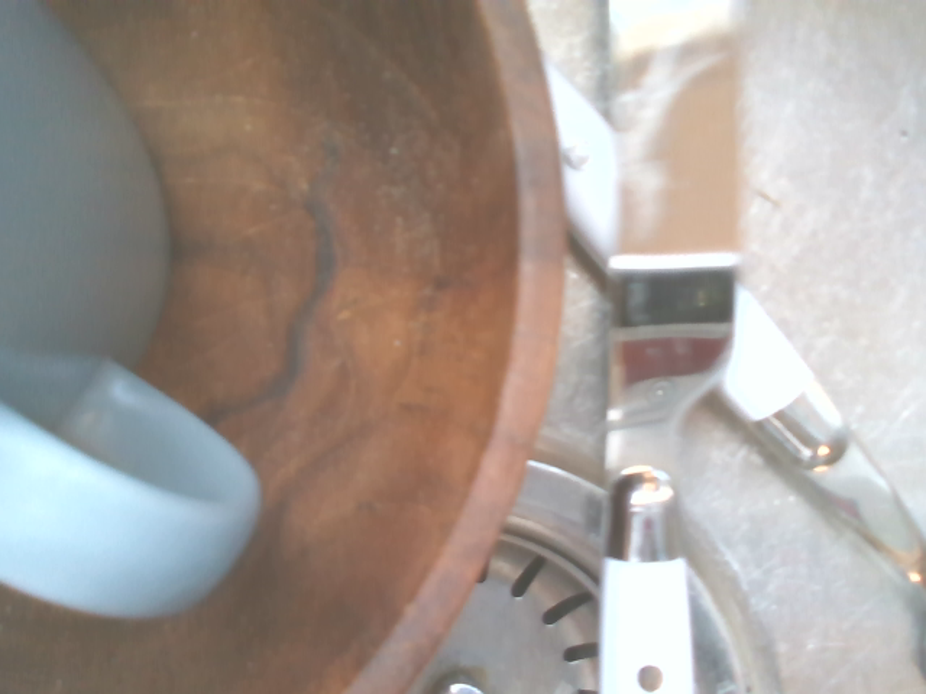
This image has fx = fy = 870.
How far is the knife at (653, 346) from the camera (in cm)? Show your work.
Actual size ≈ 2.0 cm
Endpoints: (611, 346), (730, 348)
Size in pixels = √((730 - 611)² + (348 - 346)²) = 119 px
Depth = focal length × actual size / size in pixels = 870 × 2.0 / 119 = 14.6 cm
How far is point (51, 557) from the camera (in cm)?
7.8
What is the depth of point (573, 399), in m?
0.167
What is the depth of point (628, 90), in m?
0.157
